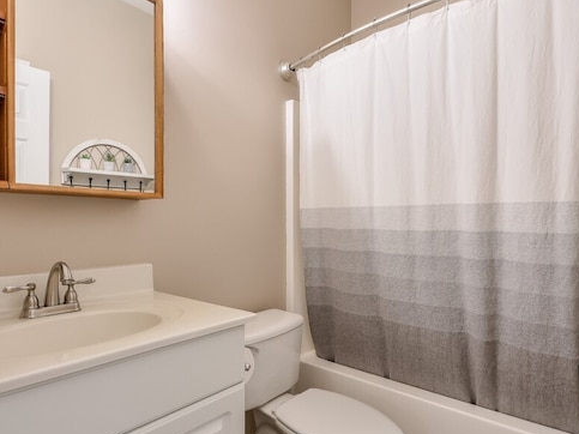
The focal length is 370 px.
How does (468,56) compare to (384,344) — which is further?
(384,344)

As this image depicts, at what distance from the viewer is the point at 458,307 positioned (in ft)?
4.40

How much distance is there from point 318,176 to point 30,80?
45.1 inches

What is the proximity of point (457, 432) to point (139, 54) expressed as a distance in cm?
168

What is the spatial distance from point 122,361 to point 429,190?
1159mm

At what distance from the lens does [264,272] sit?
1.73 m

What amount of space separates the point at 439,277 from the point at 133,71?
129 centimetres

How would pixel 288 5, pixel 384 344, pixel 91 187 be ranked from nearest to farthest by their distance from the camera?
pixel 91 187, pixel 384 344, pixel 288 5

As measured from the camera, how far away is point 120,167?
1.17 m

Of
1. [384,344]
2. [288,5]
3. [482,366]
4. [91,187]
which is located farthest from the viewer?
[288,5]

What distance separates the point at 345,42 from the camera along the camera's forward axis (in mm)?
2222

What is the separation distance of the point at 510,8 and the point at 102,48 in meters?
1.30

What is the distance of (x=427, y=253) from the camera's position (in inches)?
55.0

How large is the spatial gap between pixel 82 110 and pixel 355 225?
1.11 m

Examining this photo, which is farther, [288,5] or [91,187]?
[288,5]

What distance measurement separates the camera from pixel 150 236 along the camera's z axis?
1282mm

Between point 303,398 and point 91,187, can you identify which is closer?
point 91,187

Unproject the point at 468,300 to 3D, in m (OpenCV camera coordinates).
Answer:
(0.61, 0.29, 1.29)

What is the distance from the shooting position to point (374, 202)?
60.6 inches

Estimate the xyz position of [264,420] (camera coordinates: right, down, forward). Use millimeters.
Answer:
(-101, 799, 1422)

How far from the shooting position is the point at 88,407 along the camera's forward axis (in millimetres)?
650

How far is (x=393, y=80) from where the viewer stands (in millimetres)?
1492

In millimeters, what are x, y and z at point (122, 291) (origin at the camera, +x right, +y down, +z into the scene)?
(-548, 246, 1170)
